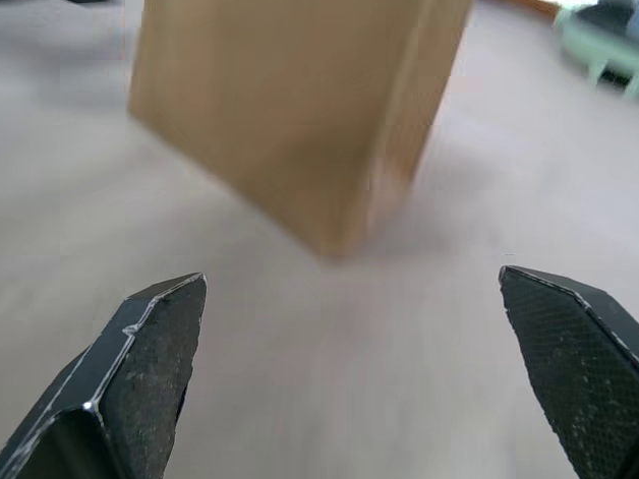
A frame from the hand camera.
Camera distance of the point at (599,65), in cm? 44.8 cm
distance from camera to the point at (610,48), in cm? 43.3 cm
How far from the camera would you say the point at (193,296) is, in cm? 9.3 cm
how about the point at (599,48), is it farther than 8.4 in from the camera yes
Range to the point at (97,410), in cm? 5.6 cm
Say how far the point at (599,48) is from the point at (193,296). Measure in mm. 535 mm
